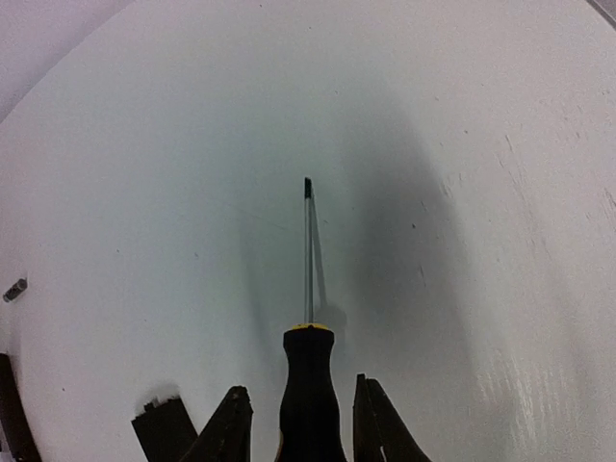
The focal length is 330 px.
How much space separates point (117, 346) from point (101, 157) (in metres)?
0.15

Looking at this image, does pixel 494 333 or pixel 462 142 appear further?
pixel 462 142

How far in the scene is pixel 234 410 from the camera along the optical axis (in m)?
0.08

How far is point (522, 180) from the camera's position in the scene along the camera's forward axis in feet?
0.41

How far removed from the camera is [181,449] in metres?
0.13

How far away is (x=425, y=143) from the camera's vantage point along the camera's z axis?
0.14 metres

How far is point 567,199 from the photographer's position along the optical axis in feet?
0.37

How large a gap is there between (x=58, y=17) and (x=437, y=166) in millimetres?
586

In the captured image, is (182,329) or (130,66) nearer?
(182,329)

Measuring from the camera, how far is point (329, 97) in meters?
0.17

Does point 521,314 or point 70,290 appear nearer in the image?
point 521,314

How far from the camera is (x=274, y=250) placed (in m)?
0.15

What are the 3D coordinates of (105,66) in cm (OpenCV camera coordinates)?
(-22.0, -18.6, 29.6)

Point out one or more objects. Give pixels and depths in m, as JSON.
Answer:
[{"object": "screwdriver", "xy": [308, 375], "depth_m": 0.092}]

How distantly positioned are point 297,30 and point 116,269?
0.654 feet

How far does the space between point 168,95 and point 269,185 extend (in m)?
0.13

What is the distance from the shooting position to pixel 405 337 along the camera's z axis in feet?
0.40

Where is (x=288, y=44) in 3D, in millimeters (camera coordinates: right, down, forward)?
(-9, -125, 197)
